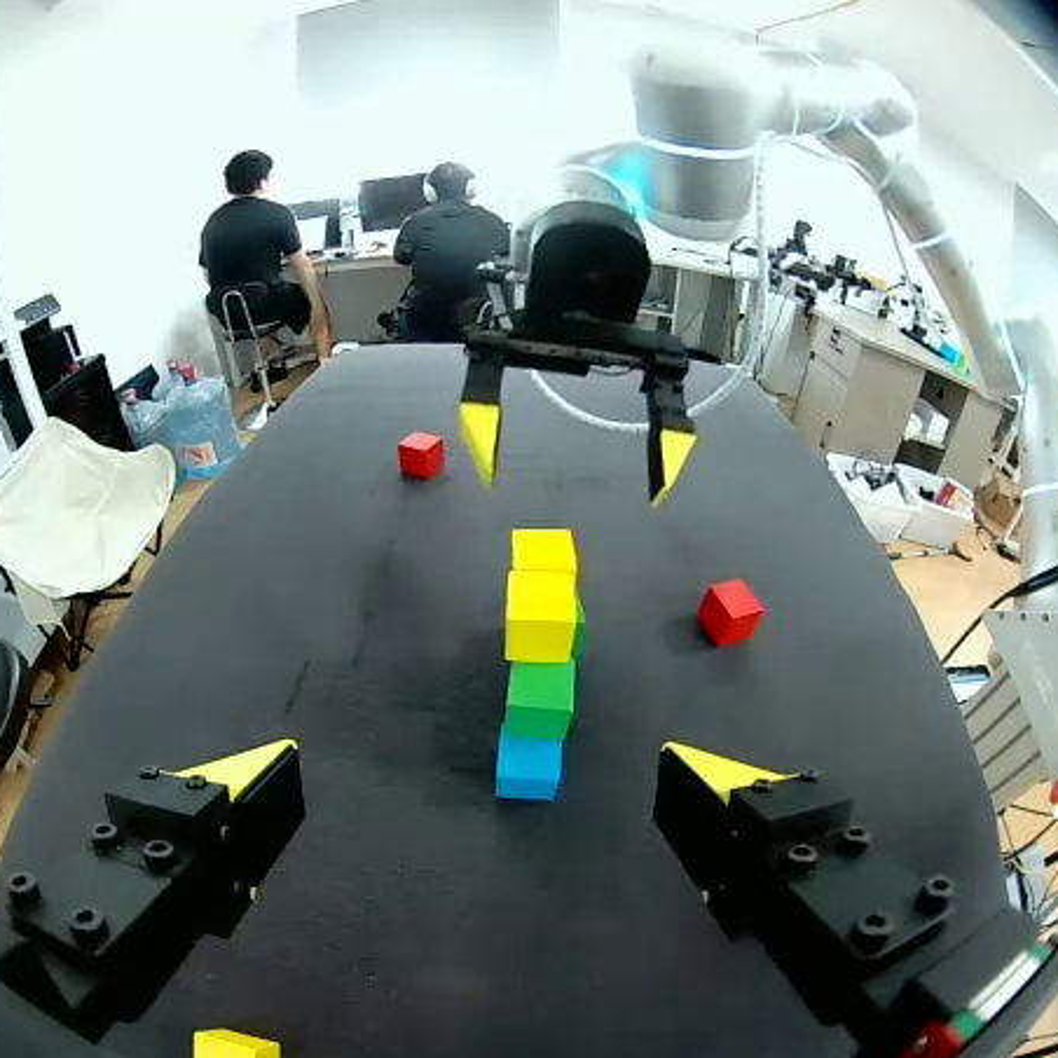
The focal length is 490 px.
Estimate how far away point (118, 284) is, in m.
1.575
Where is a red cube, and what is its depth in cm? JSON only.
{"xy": [731, 612], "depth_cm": 28.5}
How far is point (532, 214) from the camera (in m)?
0.280
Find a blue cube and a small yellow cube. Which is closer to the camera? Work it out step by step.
Blue cube: pixel (530, 764), depth: about 22.0 cm
Small yellow cube: pixel (539, 548), depth: about 24.4 cm
Depths: 22.0 < 24.4
Closer to the camera: blue cube
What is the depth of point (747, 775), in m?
0.081
